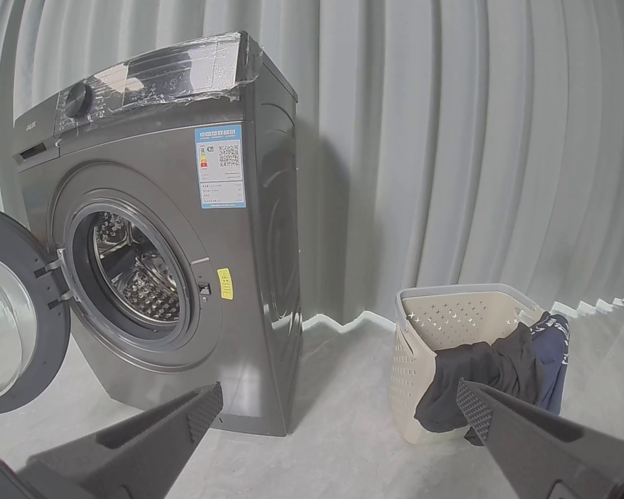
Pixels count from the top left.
Measured from the camera, the point at column 475, row 170 is 74.6 cm away.
The camera is separated from the point at column 272, row 114 by 40.9 cm.
Between the point at column 244, row 94 and the point at column 294, row 458, the greater distance from the camera belongs to the point at column 294, row 458.
From where the picture was taken, the point at column 229, row 371 is about 46.7 cm away.
